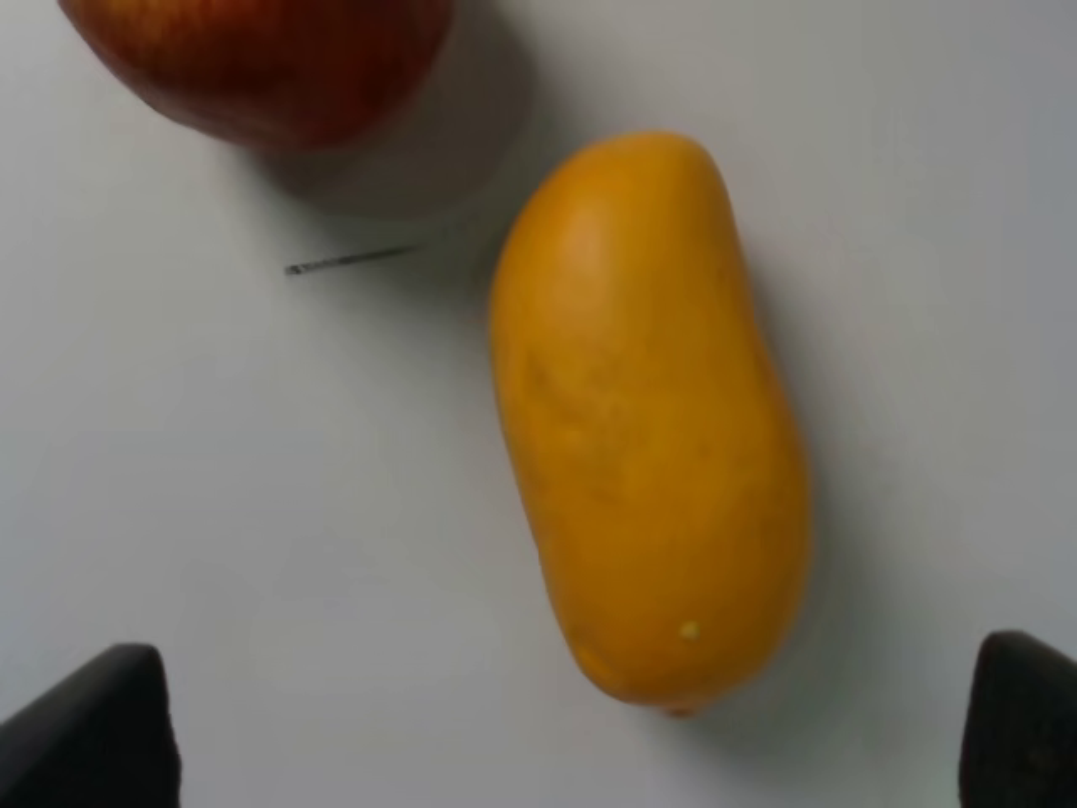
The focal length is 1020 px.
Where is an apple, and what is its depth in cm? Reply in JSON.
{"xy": [261, 64], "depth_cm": 19.3}
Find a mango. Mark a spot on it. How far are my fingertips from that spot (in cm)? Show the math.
Where the fingertips would meet: pixel (563, 661), depth ≈ 12.0 cm
Mango: pixel (648, 423), depth ≈ 20.4 cm
Ahead = object depth − fingertip depth = 20.4 − 12.0 = 8.4 cm
Right of the fingertips ≈ 1.9 cm
Down from the fingertips ≈ -2.6 cm
Straight-line distance = √(ahead² + right² + down²) = √(8.4² + 1.9² + (-2.6)²) = 9.0 cm
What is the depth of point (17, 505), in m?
0.270
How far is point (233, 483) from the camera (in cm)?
26.6
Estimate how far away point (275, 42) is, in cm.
19.1
